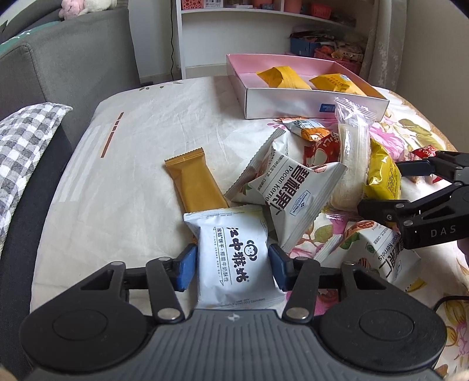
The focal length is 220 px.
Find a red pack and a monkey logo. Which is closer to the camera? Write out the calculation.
Red pack: at (324, 151), depth ≈ 20.8 cm
Monkey logo: at (249, 249), depth ≈ 14.1 cm
Compare the depths: 14.1 < 20.8
Closer to the camera: monkey logo
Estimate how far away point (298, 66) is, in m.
0.395
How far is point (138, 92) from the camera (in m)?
0.348
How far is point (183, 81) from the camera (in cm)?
37.0
